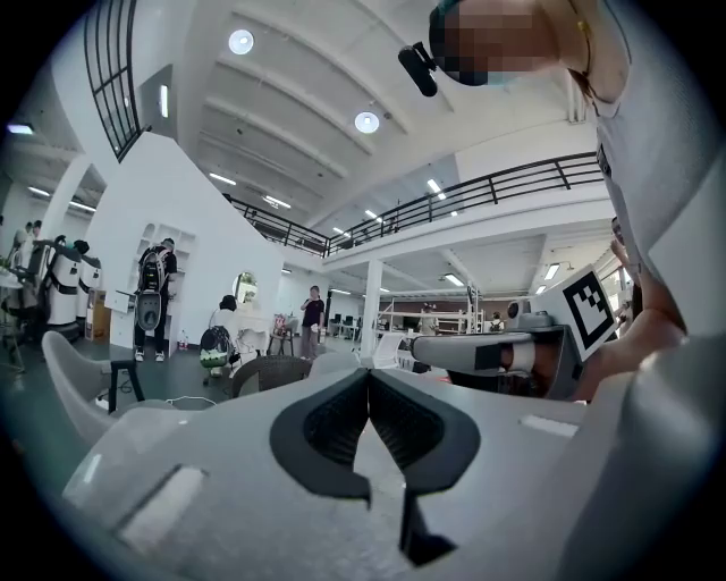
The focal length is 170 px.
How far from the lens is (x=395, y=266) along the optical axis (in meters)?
4.914

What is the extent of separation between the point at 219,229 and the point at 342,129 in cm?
422.3

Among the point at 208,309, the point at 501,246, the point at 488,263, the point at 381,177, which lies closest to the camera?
the point at 208,309

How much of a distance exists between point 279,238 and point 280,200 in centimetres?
277.2

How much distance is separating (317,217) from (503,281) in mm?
7442

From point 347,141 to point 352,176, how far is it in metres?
1.262

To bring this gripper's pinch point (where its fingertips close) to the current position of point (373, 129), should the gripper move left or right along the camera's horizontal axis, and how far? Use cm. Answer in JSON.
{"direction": "right", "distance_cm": 14.7}

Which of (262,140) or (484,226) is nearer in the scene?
(484,226)

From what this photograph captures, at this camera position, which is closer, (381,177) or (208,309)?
(208,309)

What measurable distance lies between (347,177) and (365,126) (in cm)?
302.7

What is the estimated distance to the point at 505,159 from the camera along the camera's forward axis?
89.41 inches

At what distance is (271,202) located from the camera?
20.875ft

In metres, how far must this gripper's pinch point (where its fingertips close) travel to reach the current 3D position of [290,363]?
1.092

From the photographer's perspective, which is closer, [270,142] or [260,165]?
[270,142]

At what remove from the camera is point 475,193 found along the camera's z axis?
264.5 cm

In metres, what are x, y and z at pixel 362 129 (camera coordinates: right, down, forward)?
(-0.080, -3.248, 2.837)

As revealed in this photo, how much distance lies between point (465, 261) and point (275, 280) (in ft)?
14.184

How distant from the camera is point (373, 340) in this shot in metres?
3.572

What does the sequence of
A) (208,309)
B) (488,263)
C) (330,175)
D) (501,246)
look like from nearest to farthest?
(208,309), (501,246), (488,263), (330,175)

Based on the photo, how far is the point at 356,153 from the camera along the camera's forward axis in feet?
15.635

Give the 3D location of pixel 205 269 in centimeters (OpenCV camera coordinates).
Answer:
(-259.3, -27.0, 217.9)

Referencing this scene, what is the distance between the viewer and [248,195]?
6.005 m

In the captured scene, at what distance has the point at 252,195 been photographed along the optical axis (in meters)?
6.034

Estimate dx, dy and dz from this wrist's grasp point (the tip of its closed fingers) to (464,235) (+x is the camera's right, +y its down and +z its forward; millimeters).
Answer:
(1580, -875, 2393)

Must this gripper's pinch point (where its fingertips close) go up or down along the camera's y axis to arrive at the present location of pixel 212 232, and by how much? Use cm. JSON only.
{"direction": "up", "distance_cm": 96.1}

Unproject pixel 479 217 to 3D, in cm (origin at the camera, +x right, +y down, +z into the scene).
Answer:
(176.6, -107.9, 230.2)

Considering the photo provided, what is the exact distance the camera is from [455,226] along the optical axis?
260.0 centimetres
